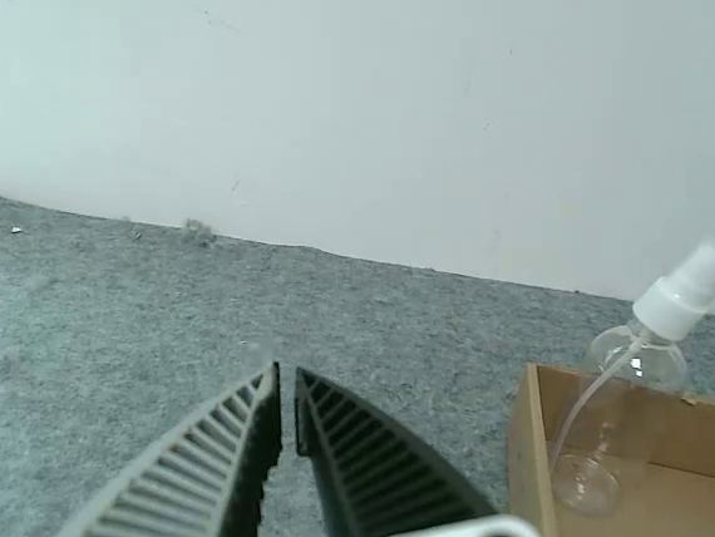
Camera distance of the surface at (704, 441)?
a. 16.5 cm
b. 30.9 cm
b
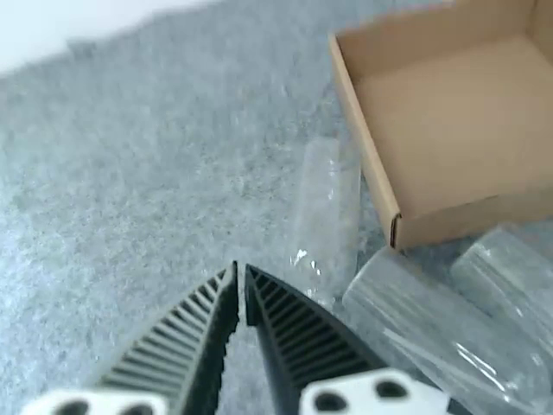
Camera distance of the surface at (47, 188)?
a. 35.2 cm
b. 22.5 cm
a
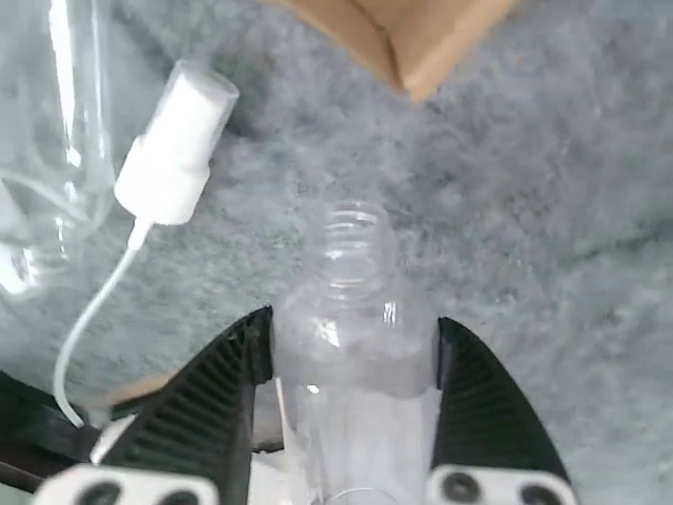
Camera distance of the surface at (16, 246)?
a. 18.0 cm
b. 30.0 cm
a
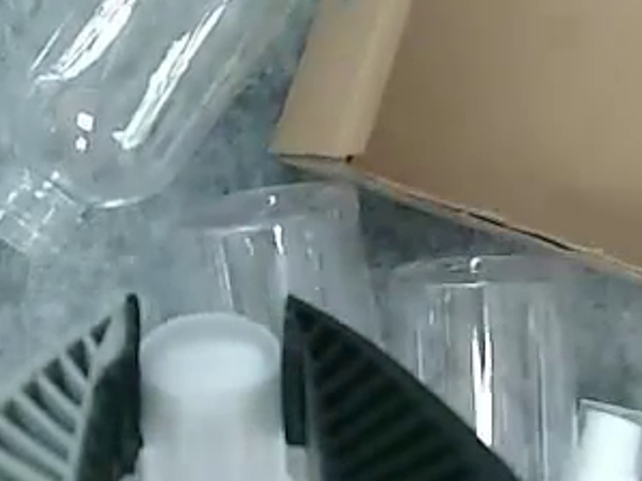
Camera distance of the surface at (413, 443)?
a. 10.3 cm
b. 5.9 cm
a
